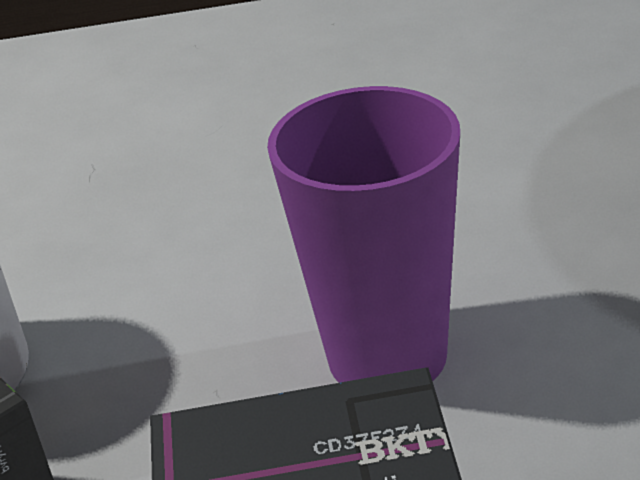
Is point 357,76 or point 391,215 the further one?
point 357,76

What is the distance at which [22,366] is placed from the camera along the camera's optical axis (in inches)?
20.00

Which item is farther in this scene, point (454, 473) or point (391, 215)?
point (391, 215)

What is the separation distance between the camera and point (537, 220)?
56.2 centimetres

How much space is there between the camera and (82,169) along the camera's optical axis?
640 millimetres

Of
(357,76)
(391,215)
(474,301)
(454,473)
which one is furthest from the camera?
(357,76)

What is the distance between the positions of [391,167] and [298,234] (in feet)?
0.183

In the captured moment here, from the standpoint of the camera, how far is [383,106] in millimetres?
465

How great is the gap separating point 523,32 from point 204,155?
0.200 m

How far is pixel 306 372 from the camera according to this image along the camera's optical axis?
0.499 m

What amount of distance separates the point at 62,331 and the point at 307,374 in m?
0.114

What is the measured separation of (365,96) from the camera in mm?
464

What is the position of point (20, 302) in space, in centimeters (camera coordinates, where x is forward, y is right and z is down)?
(55.7, -13.3, 2.8)

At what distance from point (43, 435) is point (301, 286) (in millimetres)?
127

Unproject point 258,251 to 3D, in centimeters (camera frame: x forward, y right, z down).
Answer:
(56.7, -2.8, 0.5)

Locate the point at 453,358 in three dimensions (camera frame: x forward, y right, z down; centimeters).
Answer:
(49.5, 5.3, 4.7)

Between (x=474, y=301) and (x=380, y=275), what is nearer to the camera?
(x=380, y=275)

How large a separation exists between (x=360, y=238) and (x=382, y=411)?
0.144 meters

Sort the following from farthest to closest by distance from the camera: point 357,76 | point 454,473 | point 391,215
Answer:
point 357,76
point 391,215
point 454,473

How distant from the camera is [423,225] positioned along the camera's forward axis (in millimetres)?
430

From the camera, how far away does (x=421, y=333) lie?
46.4 cm

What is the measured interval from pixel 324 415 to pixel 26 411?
0.142 m

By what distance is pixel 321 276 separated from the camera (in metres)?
0.448
